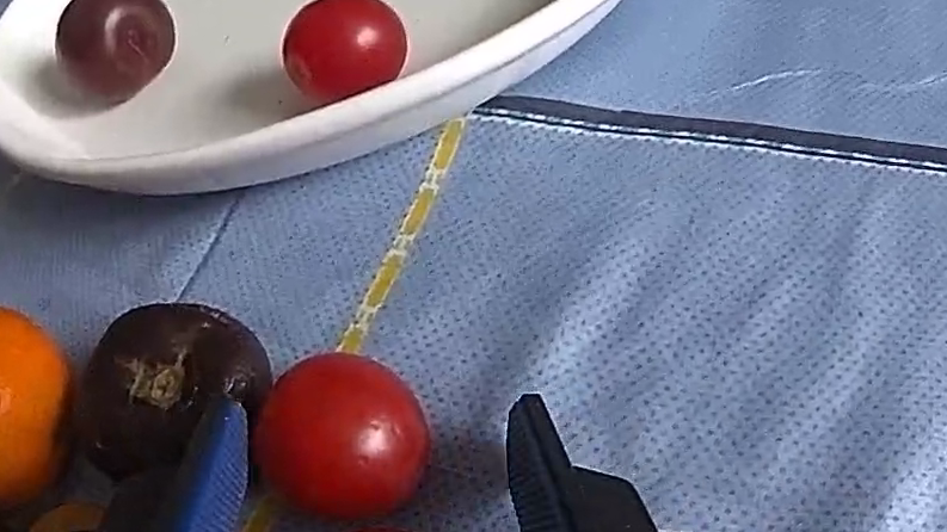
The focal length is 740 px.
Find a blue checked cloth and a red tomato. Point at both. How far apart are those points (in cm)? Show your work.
Blue checked cloth: at (915, 236), depth ≈ 12.9 cm
Red tomato: at (338, 440), depth ≈ 11.8 cm
Difference in the image plane ≈ 12.7 cm
Depth difference = 12.9 - 11.8 = 1.1 cm
Straight-line distance = √(difference in the image plane² + depth difference²) = √(12.7² + 1.1²) = 12.7 cm
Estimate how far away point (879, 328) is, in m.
0.120
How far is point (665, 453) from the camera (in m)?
0.122
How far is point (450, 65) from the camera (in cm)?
14.7
